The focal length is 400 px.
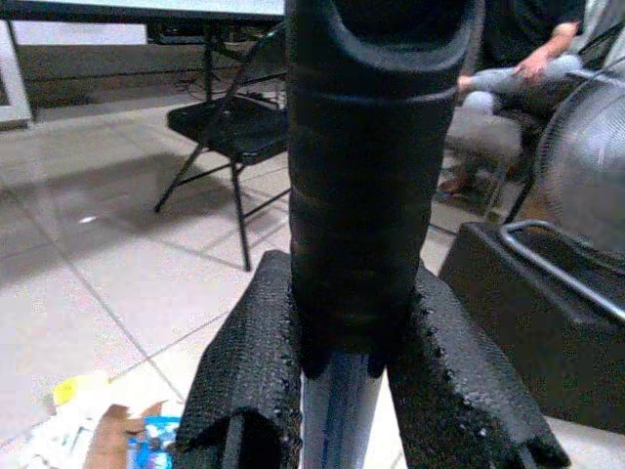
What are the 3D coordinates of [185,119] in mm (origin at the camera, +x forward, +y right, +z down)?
(1156, -374, -324)

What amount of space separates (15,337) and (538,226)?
4.348 ft

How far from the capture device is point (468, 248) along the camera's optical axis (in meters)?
1.06

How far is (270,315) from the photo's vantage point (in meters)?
0.07

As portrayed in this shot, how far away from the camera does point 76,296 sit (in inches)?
39.92

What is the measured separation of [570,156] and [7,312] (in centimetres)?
137.1

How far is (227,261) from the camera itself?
3.968 feet

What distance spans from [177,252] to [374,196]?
122.1 centimetres

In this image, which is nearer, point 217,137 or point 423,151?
point 423,151

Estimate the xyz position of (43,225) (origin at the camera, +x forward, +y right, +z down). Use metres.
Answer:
(1.206, -0.826, -0.015)

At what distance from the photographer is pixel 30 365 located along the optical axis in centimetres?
85.1

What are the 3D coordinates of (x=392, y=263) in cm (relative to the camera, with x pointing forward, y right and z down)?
(6.4, 1.3, 0.5)

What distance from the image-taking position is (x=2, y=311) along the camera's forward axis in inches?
37.30

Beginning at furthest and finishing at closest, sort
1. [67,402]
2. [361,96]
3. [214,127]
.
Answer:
[214,127] → [67,402] → [361,96]

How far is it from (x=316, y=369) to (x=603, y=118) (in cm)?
100.9

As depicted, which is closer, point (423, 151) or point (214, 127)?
point (423, 151)

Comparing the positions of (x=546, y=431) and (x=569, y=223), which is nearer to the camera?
(x=546, y=431)

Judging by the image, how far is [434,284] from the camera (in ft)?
0.25

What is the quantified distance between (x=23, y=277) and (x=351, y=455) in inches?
47.52

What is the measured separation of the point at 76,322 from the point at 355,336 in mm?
1073

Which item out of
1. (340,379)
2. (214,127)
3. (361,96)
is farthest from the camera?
(214,127)

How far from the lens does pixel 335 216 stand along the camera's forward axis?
2.37 inches

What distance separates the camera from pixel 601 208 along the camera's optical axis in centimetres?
86.1
